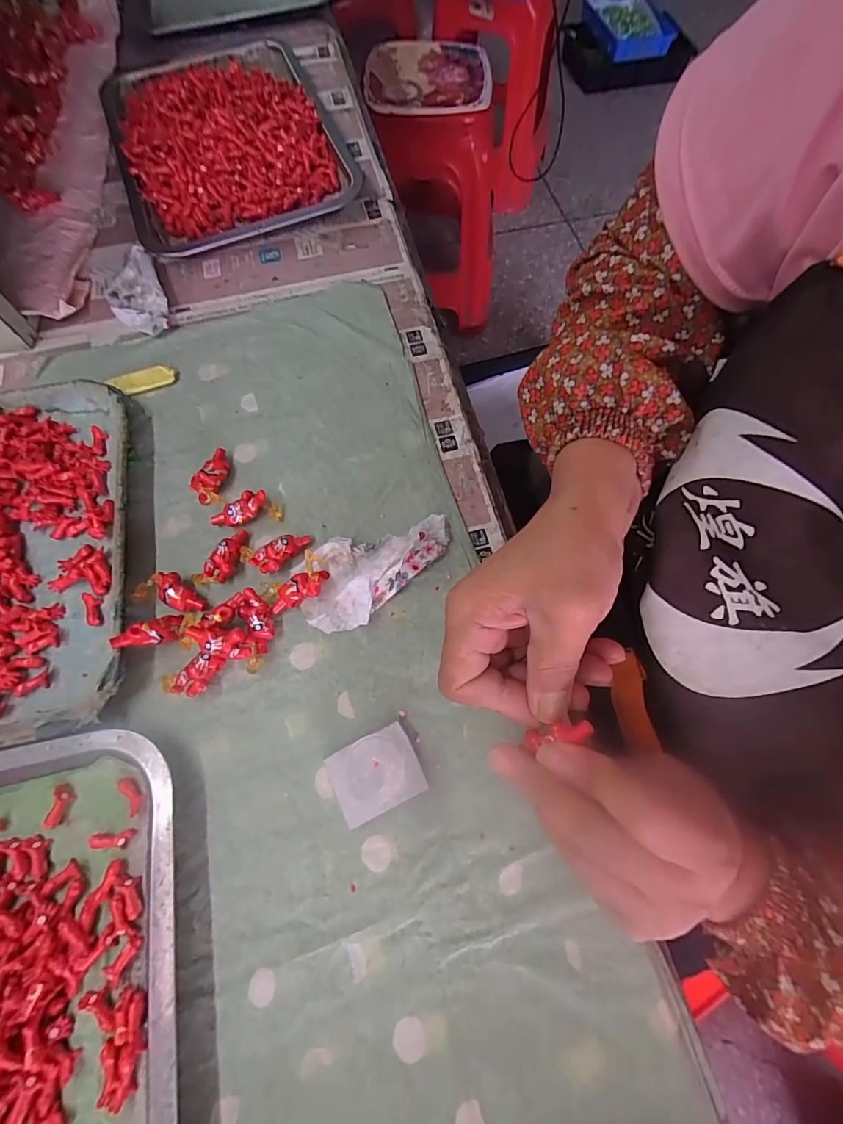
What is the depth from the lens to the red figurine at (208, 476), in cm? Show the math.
Edge pixels: (230, 460), (197, 498)
Physical span across the line of sight: about 3.7 cm
Apparent span = sqrt((230 - 197)^2 + (498 - 460)^2) = 50 px
Focal length: about 450 px
Distance = focal length * physical span / apparent span = 450 * 3.7 / 50 = 33.3 cm
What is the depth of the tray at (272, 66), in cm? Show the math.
Edge pixels: (121, 178), (332, 119)
Physical span across the line of sight: about 21.9 cm
Apparent span = sqrt((332 - 121)^2 + (178 - 119)^2) = 219 px
Distance = focal length * physical span / apparent span = 450 * 21.9 / 219 = 45.0 cm
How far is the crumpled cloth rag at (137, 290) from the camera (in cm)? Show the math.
Edge pixels: (130, 247), (163, 333)
Physical span across the line of sight: about 8.0 cm
Apparent span = sqrt((163 - 130)^2 + (333 - 247)^2) = 92 px
Distance = focal length * physical span / apparent span = 450 * 8.0 / 92 = 39.1 cm
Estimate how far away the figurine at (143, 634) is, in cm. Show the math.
Edge pixels: (110, 643), (184, 625)
Physical span across the line of sight: about 4.8 cm
Apparent span = sqrt((184 - 110)^2 + (643 - 625)^2) = 76 px
Distance = focal length * physical span / apparent span = 450 * 4.8 / 76 = 28.4 cm
